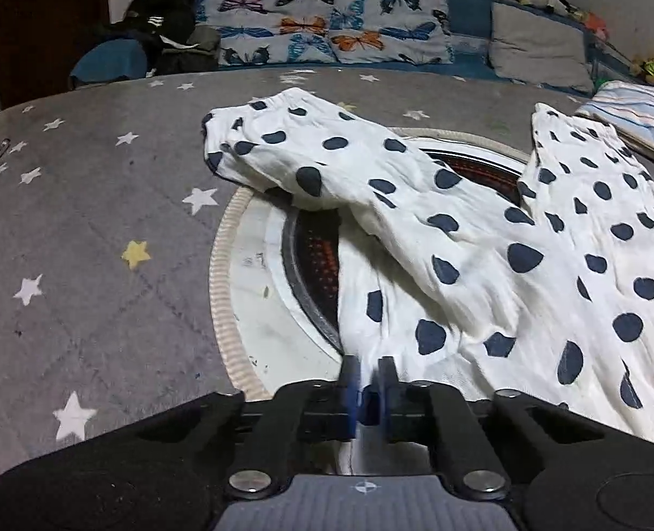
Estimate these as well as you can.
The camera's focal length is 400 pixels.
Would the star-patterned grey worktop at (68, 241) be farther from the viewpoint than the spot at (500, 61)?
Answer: no
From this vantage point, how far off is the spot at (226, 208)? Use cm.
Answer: approximately 25.4 centimeters
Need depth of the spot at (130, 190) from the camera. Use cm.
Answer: approximately 26.6 centimeters
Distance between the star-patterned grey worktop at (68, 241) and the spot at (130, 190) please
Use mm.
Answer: approximately 62 millimeters
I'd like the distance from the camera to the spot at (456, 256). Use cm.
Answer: approximately 20.6 centimeters
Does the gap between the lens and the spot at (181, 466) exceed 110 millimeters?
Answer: no
